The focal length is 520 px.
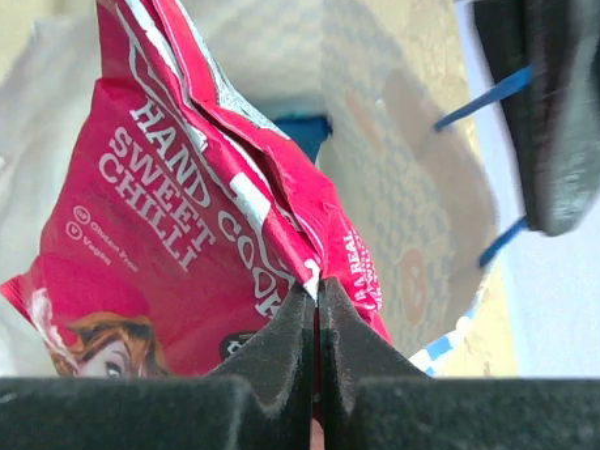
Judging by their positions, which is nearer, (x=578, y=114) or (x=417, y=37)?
(x=578, y=114)

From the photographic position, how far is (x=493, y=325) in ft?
2.365

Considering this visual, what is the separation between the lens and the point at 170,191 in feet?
0.534

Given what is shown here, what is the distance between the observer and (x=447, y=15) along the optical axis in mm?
789

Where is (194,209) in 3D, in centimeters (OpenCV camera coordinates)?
(-3.2, -0.5, 15.8)

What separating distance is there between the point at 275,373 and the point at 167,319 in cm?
10.9

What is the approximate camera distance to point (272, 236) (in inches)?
5.36

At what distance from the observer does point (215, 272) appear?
0.160 m

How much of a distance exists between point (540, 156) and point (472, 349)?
23.08 inches

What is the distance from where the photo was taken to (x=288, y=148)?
15.1 centimetres

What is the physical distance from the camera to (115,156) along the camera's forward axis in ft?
0.568

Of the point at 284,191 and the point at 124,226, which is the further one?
the point at 124,226

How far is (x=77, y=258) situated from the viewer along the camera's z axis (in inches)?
8.02

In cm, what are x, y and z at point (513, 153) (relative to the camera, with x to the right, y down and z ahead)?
(7.3, -2.4, 17.2)

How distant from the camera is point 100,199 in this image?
0.185 meters

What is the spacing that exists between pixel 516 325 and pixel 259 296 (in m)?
0.699

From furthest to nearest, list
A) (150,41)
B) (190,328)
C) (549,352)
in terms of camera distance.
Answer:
(549,352) → (190,328) → (150,41)

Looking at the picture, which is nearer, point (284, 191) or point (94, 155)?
point (284, 191)

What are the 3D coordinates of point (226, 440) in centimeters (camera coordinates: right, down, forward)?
(-0.5, 1.4, 3.4)

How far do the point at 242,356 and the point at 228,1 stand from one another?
0.286m

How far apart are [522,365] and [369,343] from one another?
2.450 ft

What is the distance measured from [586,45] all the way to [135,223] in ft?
0.491

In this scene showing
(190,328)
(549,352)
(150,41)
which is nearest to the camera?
(150,41)
